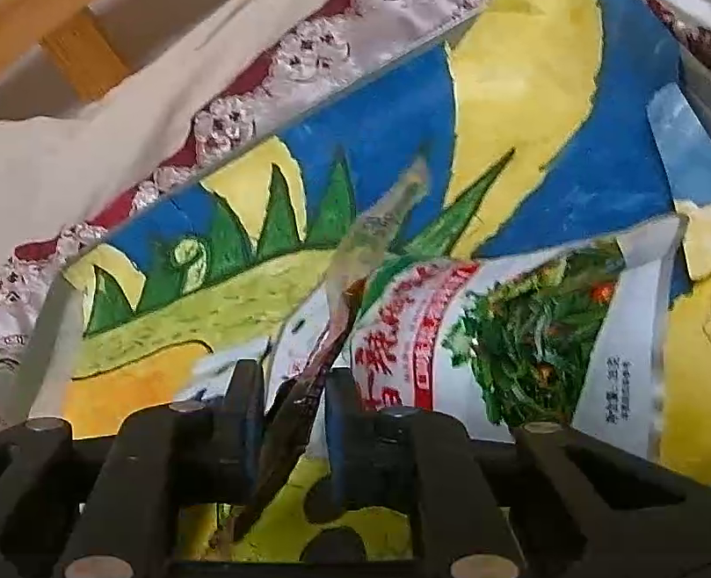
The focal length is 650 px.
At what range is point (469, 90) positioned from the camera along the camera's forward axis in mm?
300

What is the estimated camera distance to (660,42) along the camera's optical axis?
0.206 metres

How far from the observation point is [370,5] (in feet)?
1.141

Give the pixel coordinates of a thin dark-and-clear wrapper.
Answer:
(366, 253)

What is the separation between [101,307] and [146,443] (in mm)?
328

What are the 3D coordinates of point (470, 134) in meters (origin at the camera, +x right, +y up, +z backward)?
(0.054, 0.070, -0.293)

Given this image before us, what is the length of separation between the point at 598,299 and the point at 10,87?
0.485 m

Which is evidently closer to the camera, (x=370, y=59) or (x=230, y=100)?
(x=370, y=59)

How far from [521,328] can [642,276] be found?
1.45 inches

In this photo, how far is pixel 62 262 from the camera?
1.375 feet

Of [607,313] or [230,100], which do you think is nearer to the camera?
[607,313]

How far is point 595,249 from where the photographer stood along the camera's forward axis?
0.192m

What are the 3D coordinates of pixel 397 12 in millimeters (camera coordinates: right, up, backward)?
(25, 151, -339)

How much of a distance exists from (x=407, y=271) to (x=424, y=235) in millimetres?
35

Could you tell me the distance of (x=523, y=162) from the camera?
0.265 meters

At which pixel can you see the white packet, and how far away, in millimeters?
(515, 341), 180 millimeters

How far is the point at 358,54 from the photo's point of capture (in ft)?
1.135

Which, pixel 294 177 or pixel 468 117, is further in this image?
pixel 294 177

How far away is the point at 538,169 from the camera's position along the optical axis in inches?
10.10
